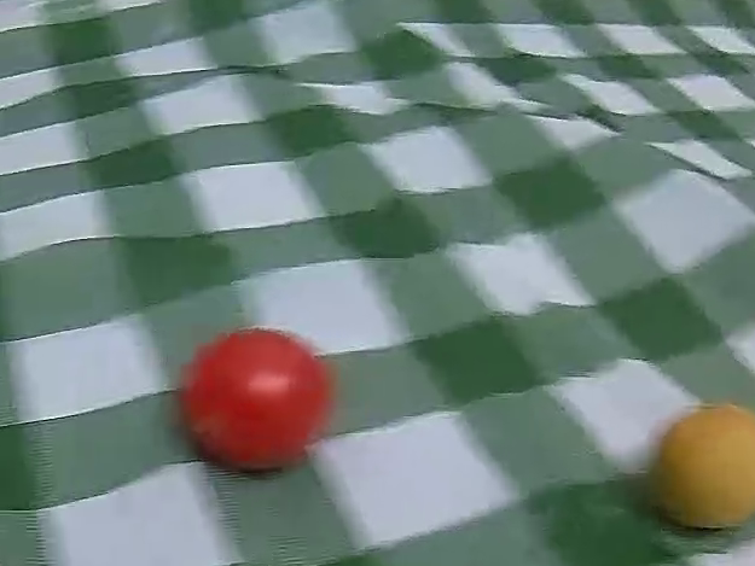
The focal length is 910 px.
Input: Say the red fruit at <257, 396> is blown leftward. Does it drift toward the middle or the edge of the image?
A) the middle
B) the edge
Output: B)
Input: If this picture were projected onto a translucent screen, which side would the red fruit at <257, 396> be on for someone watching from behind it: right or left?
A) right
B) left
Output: A)
